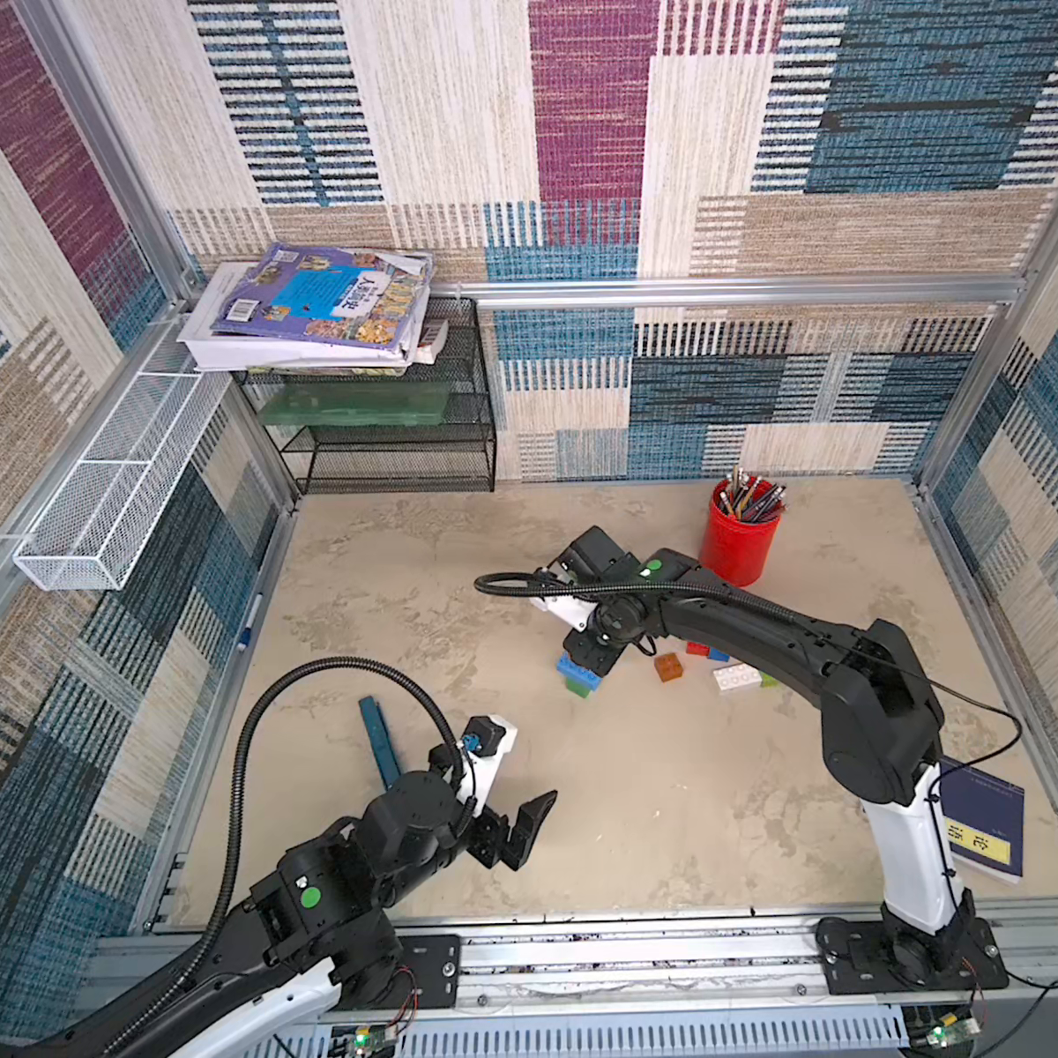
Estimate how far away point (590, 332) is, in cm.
103.9
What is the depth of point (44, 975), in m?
0.700
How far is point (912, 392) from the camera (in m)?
1.141
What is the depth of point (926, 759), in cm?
56.4
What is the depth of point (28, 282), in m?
0.696
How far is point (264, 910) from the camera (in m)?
0.538
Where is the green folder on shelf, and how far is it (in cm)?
(277, 403), 100.9 cm
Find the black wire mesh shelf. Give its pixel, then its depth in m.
(421, 424), 0.961 m
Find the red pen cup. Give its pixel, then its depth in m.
(742, 517), 1.046 m
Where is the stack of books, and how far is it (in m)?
(295, 309), 0.808 m
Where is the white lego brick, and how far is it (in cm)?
(736, 676), 96.2 cm
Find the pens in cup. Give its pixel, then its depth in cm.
(751, 498), 103.8 cm
